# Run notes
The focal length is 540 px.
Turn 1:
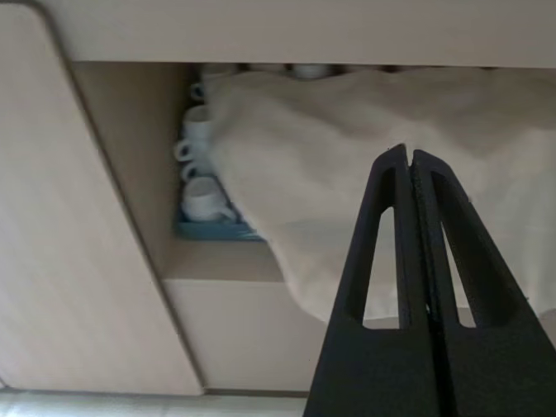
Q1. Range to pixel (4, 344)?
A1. ~1065 mm.

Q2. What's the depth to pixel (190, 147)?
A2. ~904 mm.

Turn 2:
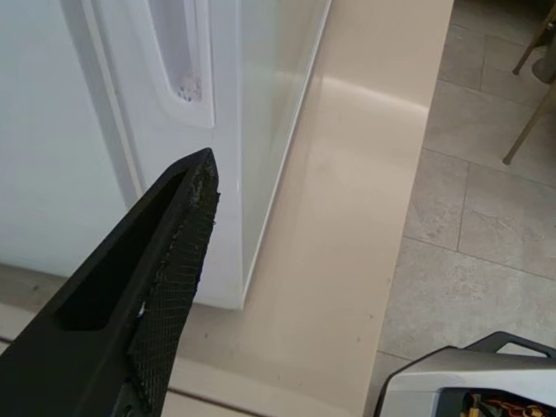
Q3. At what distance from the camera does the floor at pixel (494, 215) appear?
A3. ~1542 mm.

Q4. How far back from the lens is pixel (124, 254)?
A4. ~105 mm.

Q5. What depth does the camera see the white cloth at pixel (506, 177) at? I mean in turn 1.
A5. ~734 mm.

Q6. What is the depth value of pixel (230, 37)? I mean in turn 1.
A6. ~560 mm.

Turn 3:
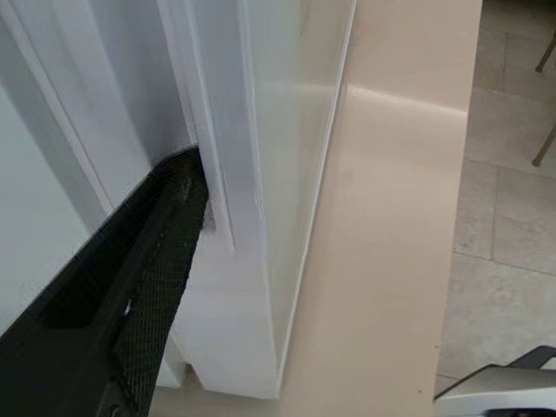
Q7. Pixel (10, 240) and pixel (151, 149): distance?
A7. ~74 mm.

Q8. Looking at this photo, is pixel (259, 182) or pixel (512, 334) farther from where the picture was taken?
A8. Pixel (512, 334).

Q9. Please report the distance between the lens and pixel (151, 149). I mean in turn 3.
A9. ~124 mm.

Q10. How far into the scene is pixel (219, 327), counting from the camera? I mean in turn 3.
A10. ~211 mm.

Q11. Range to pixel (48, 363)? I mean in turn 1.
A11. ~1099 mm.

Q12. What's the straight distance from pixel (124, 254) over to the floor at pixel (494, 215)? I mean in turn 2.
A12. ~1589 mm.

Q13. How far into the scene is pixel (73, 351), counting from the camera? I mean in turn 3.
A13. ~81 mm.

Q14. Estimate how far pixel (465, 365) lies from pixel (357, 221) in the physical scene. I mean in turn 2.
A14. ~787 mm.

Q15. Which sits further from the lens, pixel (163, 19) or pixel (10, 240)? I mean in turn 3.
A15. Pixel (10, 240).

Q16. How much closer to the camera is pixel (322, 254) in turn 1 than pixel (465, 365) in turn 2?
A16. 191 mm.

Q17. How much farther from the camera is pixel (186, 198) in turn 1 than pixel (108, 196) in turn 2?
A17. 661 mm.

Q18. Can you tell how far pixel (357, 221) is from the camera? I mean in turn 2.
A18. ~379 mm.

